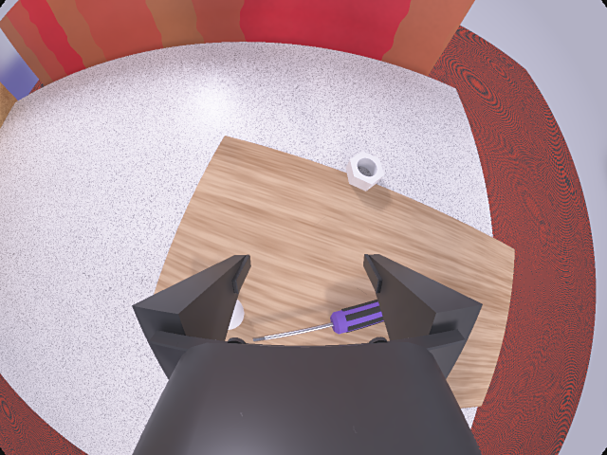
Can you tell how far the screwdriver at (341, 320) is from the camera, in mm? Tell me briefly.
Somewhere near 174 mm.
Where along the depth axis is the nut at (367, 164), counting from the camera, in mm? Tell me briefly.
Roughly 227 mm.
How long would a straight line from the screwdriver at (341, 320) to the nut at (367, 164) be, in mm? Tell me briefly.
Estimated: 153 mm.
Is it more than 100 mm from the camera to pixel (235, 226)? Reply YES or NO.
YES
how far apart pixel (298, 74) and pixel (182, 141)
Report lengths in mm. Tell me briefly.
Approximately 173 mm.
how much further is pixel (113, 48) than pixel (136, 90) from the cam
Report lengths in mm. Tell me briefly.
Pixel (113, 48) is farther by 88 mm.
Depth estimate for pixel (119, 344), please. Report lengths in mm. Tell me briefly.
About 164 mm from the camera.
